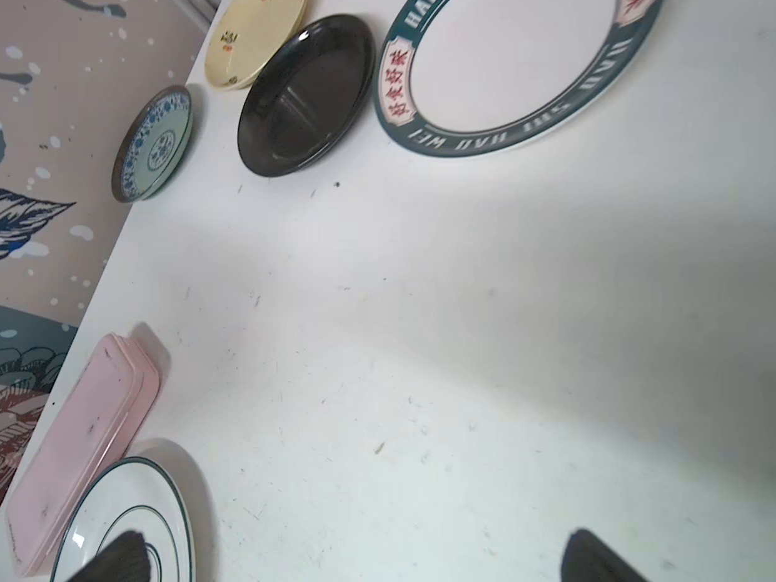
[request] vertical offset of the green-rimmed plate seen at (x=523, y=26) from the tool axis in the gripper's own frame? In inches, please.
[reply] 4.7 in up.
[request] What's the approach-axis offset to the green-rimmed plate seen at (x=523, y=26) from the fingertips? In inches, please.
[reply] 10.4 in.
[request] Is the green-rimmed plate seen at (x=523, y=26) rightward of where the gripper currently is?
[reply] Yes.
